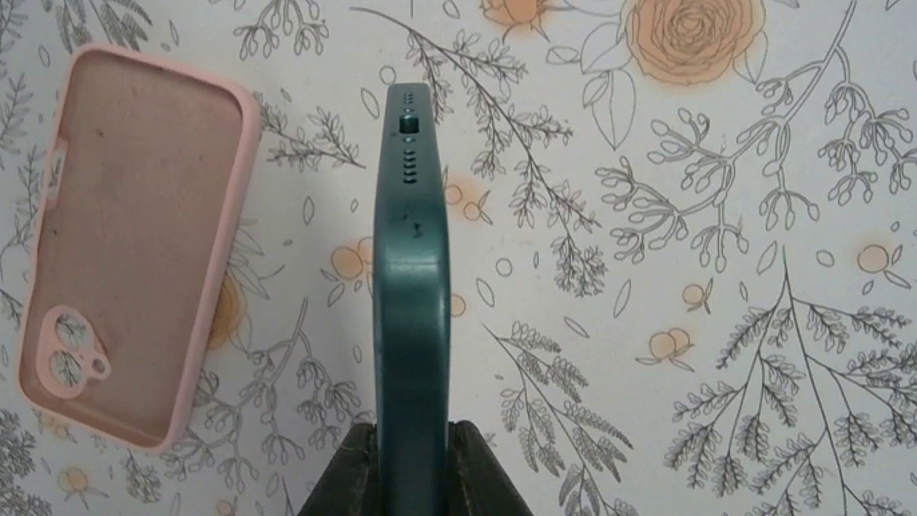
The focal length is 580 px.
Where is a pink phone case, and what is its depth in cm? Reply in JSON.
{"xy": [151, 150], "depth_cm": 22.0}
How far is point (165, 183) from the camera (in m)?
0.221
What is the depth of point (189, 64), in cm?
21.5
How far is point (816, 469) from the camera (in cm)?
19.8
